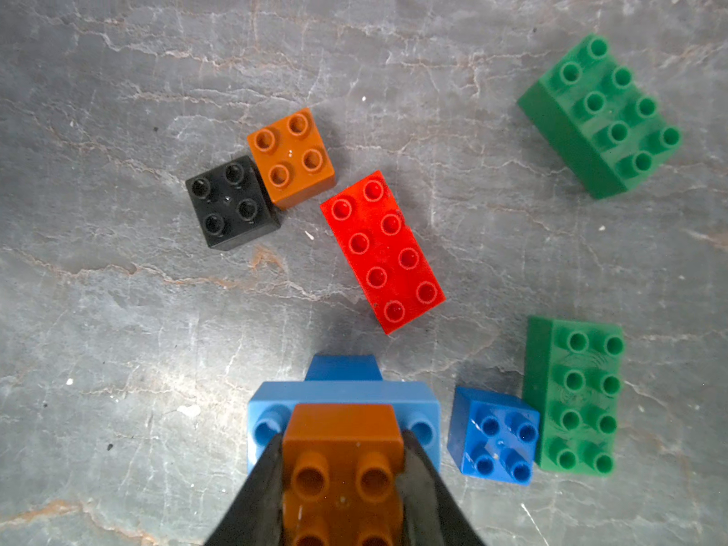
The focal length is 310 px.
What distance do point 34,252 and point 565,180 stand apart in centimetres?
27.9

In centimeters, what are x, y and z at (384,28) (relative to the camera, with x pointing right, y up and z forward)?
(1.0, 11.9, 16.0)

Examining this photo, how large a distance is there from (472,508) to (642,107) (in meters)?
0.196

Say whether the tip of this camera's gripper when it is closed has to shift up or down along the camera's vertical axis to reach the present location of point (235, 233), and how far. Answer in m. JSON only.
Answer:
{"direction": "up", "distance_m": 0.067}

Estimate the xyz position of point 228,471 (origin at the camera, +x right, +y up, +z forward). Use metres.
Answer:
(-0.071, -0.096, 0.154)

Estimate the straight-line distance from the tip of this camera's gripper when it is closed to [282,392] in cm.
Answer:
2.6

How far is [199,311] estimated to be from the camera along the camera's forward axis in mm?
153

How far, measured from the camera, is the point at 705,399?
17.0 centimetres

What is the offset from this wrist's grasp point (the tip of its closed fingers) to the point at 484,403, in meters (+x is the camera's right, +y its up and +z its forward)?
(0.061, -0.005, 0.049)

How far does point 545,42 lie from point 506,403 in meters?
0.171

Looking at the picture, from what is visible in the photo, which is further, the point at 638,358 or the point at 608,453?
the point at 638,358

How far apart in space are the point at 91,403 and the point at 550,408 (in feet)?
0.744

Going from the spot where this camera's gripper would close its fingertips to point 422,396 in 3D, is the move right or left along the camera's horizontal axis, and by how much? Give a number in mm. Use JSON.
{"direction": "right", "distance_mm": 25}

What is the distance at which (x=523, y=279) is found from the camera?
0.164 meters

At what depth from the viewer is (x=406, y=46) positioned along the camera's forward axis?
0.527ft

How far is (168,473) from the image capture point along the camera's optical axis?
0.152 m

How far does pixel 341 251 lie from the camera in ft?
0.517

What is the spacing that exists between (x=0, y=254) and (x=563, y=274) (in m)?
0.295

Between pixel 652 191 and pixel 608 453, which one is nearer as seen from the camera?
pixel 608 453

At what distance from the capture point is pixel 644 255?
0.551 feet

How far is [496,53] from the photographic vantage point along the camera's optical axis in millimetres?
163

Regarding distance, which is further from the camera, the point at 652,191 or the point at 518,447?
the point at 652,191

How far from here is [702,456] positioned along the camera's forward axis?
0.169 meters

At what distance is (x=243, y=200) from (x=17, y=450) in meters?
0.173

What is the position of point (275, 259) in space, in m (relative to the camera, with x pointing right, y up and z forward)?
(-0.046, 0.007, 0.156)
